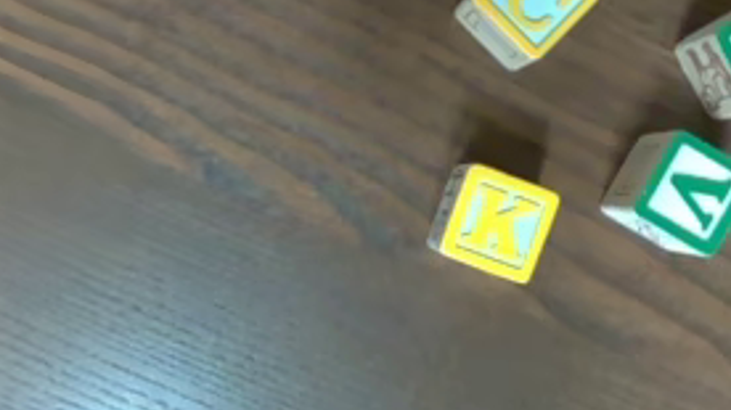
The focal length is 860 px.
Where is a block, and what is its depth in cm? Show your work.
Location: (499, 210)
Opposite edges: (441, 202), (545, 241)
Apparent span = sqrt((545 - 441)**2 + (241 - 202)**2) = 111 px
Actual span ~ 3.4 cm
Distance from the camera = focal length * actual span / apparent span = 860 * 3.4 / 111 = 26.3 cm
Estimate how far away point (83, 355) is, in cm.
29.9
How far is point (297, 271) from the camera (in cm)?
29.8
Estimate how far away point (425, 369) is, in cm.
30.0
